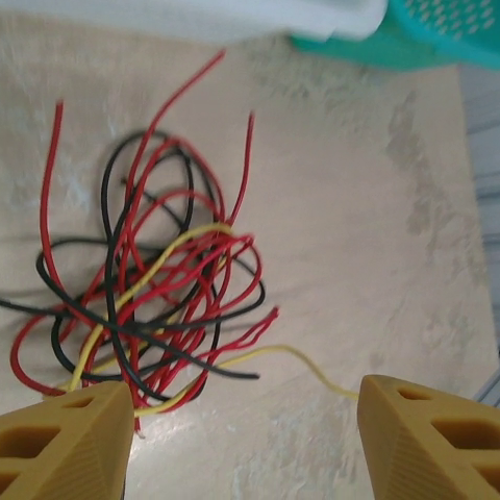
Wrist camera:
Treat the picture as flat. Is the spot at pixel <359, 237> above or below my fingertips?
In the picture, the spot at pixel <359, 237> is above the fingertips.
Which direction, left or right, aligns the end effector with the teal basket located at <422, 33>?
Pretty sure it's right.
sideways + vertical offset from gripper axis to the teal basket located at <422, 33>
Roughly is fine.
It's 12 centimetres right and 8 centimetres up in the gripper's frame.
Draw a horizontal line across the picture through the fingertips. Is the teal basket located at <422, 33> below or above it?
The teal basket located at <422, 33> appears above the fingertips in the picture.
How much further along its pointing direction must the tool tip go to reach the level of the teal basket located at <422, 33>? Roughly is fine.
Around 22 centimetres forward.
